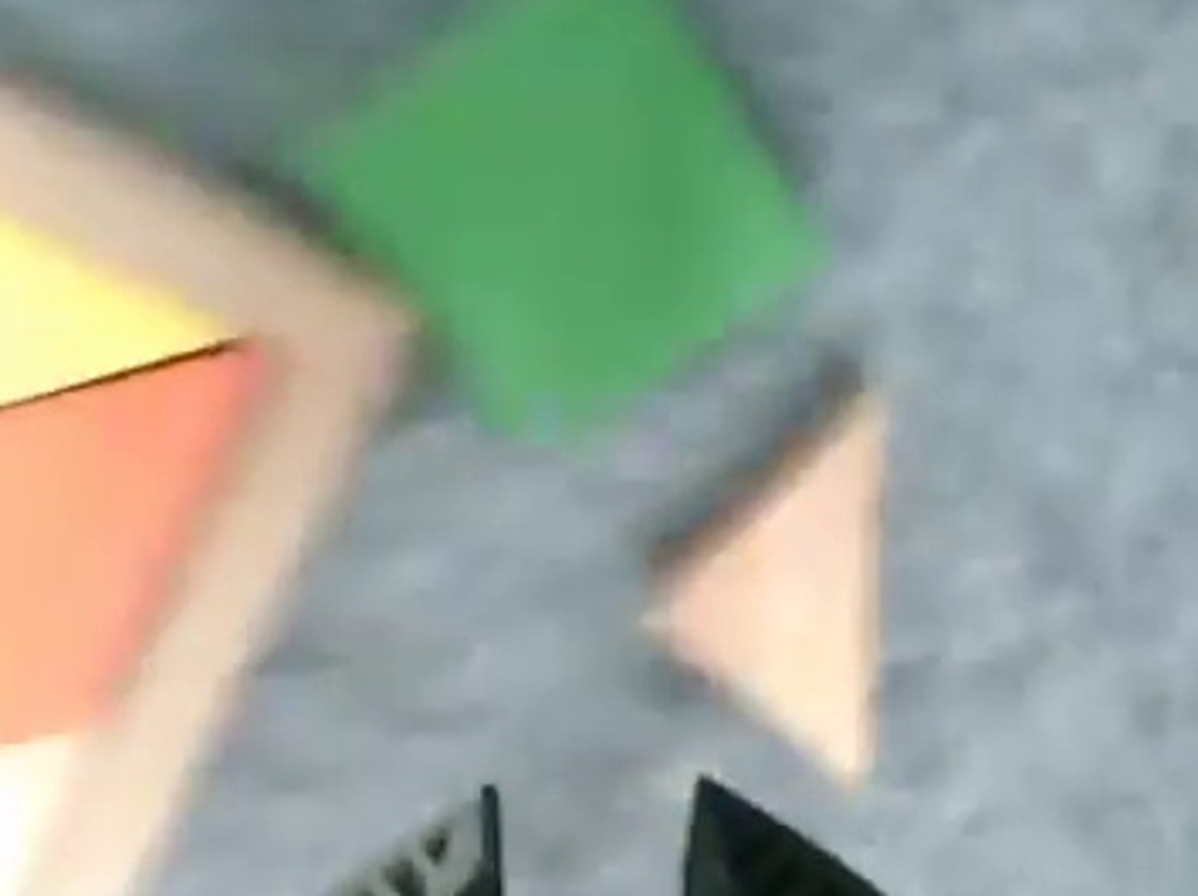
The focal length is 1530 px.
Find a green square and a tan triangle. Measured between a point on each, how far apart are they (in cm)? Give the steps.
Green square: at (563, 174), depth: about 13.9 cm
Tan triangle: at (790, 579), depth: about 15.9 cm
Difference in the image plane: about 4.2 cm
Depth difference = 15.9 - 13.9 = 2.0 cm
Total distance = sqrt(difference in the image plane^2 + depth difference^2) = sqrt(4.2^2 + 2.0^2) = 4.7 cm
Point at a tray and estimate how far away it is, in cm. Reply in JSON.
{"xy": [164, 748], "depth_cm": 17.1}
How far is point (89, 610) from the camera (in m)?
0.16
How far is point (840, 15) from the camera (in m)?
0.14
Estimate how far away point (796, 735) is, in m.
0.18
